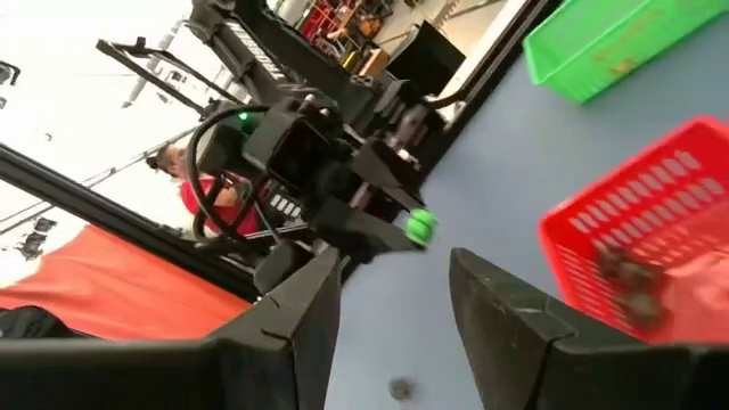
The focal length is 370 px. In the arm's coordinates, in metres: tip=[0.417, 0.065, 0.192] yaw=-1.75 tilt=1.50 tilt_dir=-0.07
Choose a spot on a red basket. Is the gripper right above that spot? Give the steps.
Red basket: pixel (652, 211)
Where the gripper would land: below the picture
Offset right in the picture ≈ 0.065 m
Offset up in the picture ≈ 0.123 m
Picture right, in the arm's axes = (cos(yaw), sin(yaw)) = (cos(-1.75), sin(-1.75)) = (-0.178, -0.984)
Picture up, in the arm's axes = (-sin(yaw), cos(yaw)) = (0.984, -0.178)
Move = offset right * picture right + offset up * picture up = 0.065 * (-0.178, -0.984) + 0.123 * (0.984, -0.178) = (0.109, -0.086) m
Goal = tip + move = (0.417, 0.065) + (0.109, -0.086) = (0.526, -0.021) m
Distance to move = sqrt(0.109^2 + (-0.086)^2) = 0.139 m
Lined up (within 0.02 m)? 0.139 >= 0.02, so no
